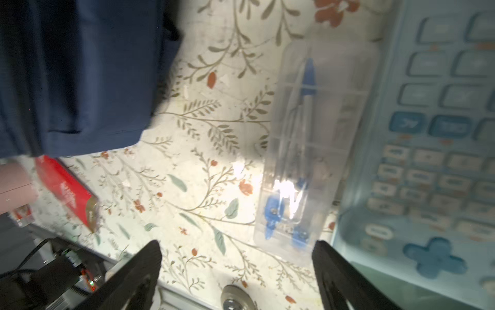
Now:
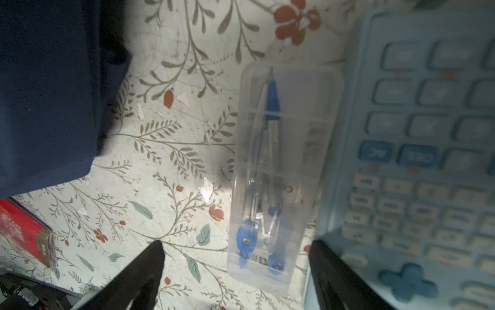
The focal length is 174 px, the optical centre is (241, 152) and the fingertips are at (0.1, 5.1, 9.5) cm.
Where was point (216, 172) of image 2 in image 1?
[248, 148]
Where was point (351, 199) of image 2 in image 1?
[380, 170]
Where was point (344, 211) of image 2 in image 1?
[372, 183]
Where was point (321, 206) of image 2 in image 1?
[349, 180]
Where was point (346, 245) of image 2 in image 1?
[371, 217]
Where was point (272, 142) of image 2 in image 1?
[306, 116]
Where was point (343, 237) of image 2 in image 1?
[368, 208]
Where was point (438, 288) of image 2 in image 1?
[467, 264]
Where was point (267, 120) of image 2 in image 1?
[303, 95]
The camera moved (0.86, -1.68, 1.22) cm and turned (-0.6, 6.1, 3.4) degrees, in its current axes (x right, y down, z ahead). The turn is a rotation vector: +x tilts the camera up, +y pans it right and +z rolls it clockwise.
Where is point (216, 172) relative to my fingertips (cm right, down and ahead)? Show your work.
In image 1: (248, 148)
Lens distortion: small
Without the rotation = (248, 148) rotated by (0.6, -6.1, -3.4) degrees = (229, 146)
Disparity in y = 146 - 172 = -26 px
Pixels from centre = 146 - 152 = -6 px
Depth = (focal length × move down - pixels from centre × move ahead) / disparity = (174 × (-1.68) - (-6) × 1.22) / (-26) = (-292.32 - (-7.32)) / (-26) = -285 / (-26) = 11.0 cm
Right of the camera = (x - centre x) × depth / focal length = (216 - 241) × 11.0 / 174 = -1.6 cm
Down from the camera = (y - centre y) × depth / focal length = (172 - 152) × 11.0 / 174 = 1.3 cm
From the fingertips = (right, down, depth) - fingertips = (-1.6, 1.3, 11.0) - (0.1, 5.1, 9.5) = (-1.7, -3.8, 1.5) cm
Is that point where the fingertips would close? no
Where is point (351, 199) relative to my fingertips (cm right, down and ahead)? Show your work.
In image 1: (380, 170)
Lens distortion: small
Without the rotation = (380, 170) rotated by (0.6, -6.1, -3.4) degrees = (353, 160)
Disparity in y = 160 - 199 = -39 px
Pixels from centre = 160 - 152 = 8 px
Depth = (focal length × move down - pixels from centre × move ahead) / disparity = (174 × (-1.68) - 8 × 1.22) / (-39) = (-292.32 - 9.76) / (-39) = -302.08 / (-39) = 7.7 cm
Right of the camera ≈ 4.9 cm
Down from the camera ≈ 1.9 cm
From the fingertips = (right, down, depth) - fingertips = (4.9, 1.9, 7.7) - (0.1, 5.1, 9.5) = (4.8, -3.2, -1.8) cm
Is that point where the fingertips would close? no
